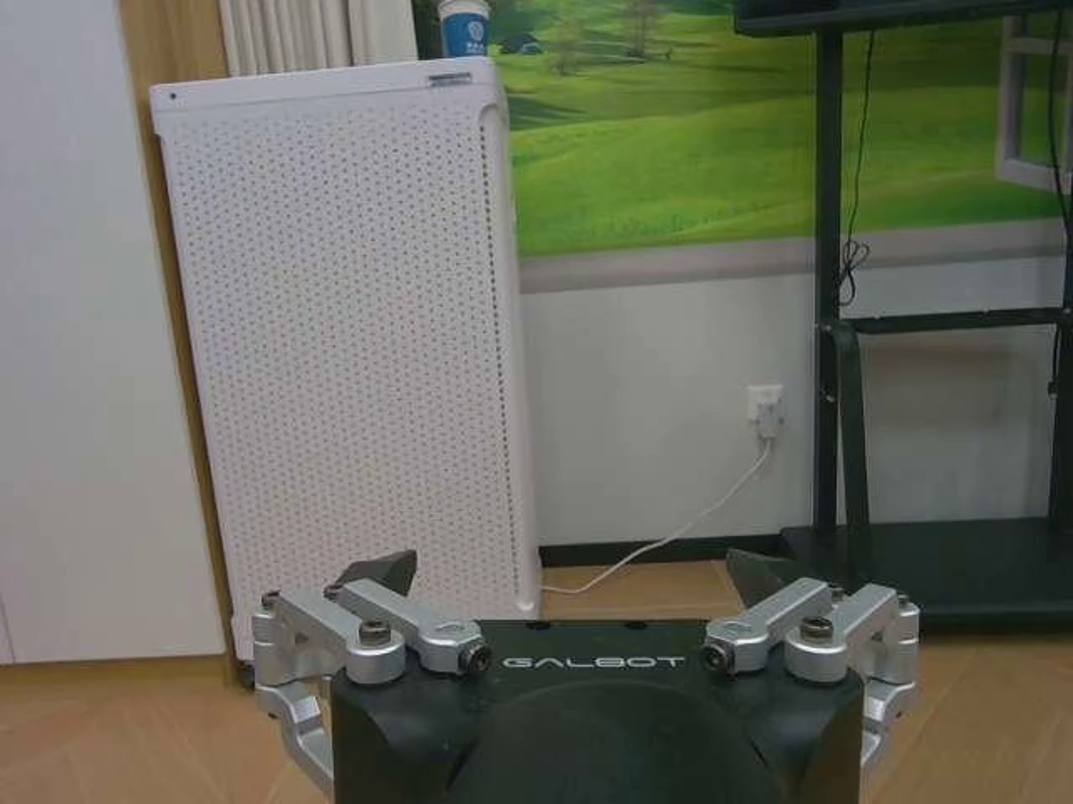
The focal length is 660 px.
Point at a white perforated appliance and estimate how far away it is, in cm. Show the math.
Position in the image: (344, 344)
Endpoints: (196, 372), (520, 327)
Size in pixels = √((520 − 196)² + (372 − 327)²) = 327 px
Real size ≈ 55.2 cm
Depth = focal length × real size ÷ size in pixels = 660 × 55.2 ÷ 327 = 111.4 cm
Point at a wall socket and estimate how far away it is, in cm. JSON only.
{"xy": [767, 407], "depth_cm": 154.5}
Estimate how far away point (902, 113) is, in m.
1.44
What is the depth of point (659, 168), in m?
1.48
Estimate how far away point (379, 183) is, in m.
1.04
